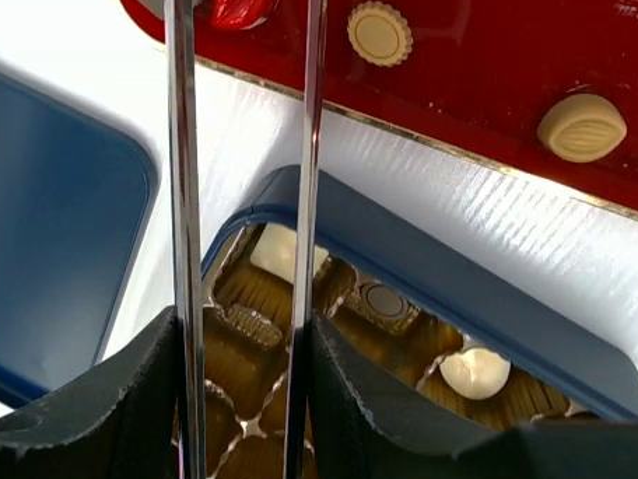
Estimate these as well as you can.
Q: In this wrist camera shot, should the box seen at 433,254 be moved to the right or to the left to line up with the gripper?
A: Left
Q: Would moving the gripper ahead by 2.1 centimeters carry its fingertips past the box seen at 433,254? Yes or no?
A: No
